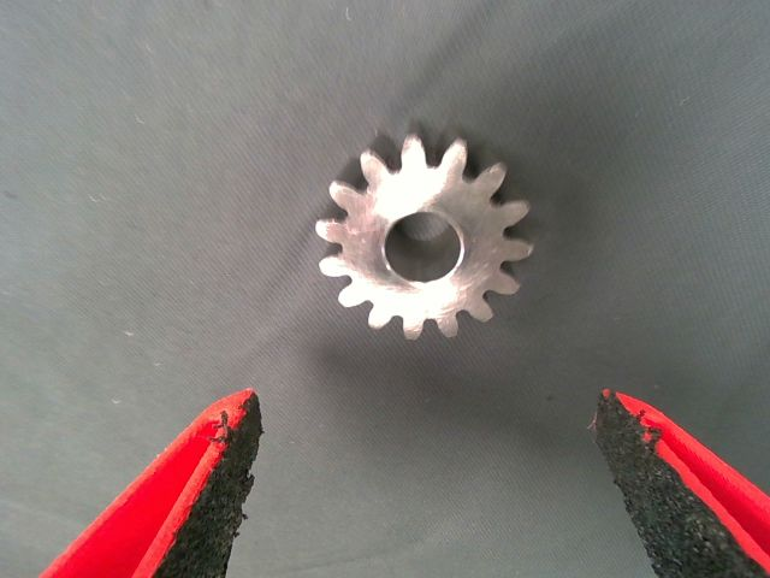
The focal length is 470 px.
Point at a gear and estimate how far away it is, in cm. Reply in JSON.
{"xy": [421, 187], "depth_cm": 8.7}
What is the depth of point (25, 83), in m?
0.105
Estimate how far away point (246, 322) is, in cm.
13.0
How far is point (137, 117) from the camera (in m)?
0.107
